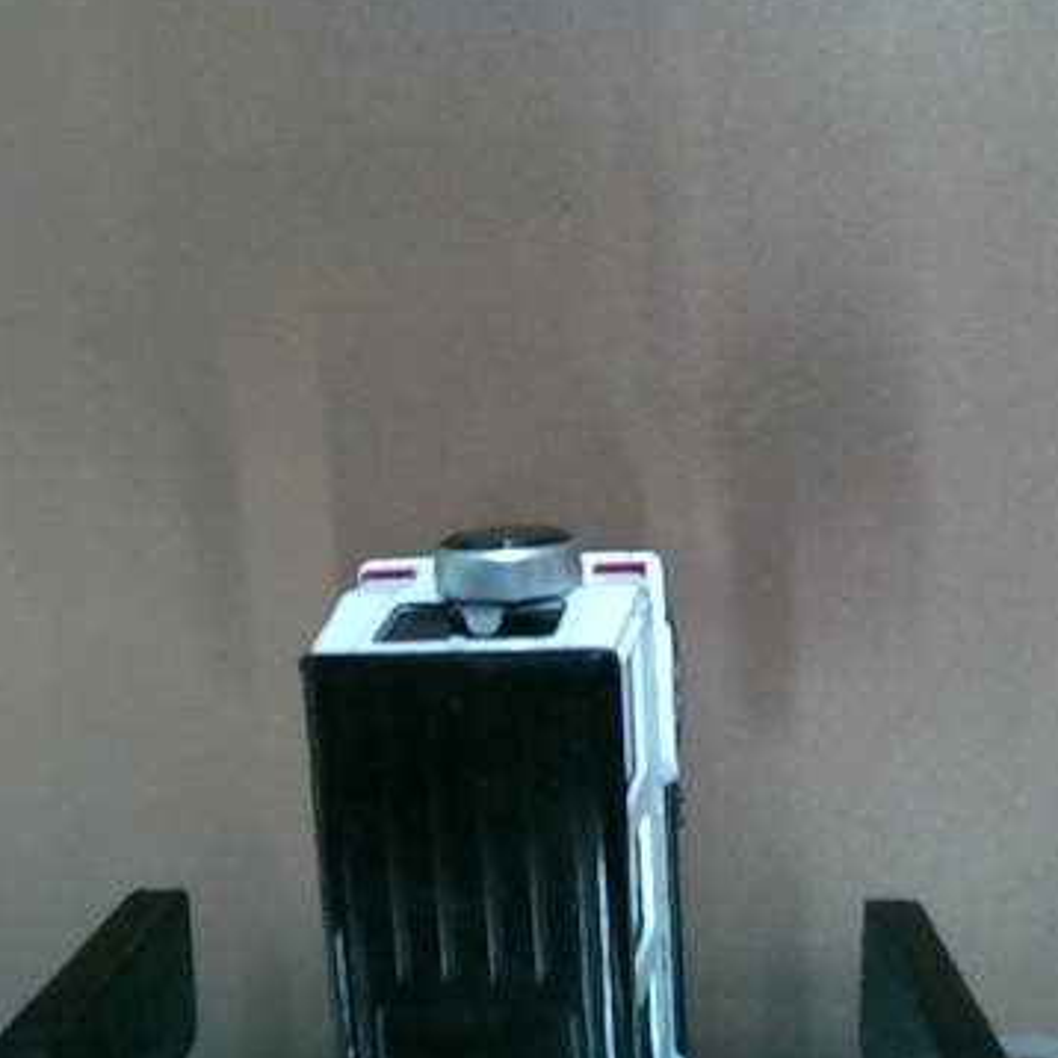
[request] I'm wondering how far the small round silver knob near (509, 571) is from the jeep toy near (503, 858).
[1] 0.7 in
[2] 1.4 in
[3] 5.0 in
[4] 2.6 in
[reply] 2
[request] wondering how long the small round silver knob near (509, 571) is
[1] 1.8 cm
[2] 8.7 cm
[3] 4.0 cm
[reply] 1
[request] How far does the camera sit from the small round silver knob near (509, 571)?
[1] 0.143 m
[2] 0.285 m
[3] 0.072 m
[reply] 1
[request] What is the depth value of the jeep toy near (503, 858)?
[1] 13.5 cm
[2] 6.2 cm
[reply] 1
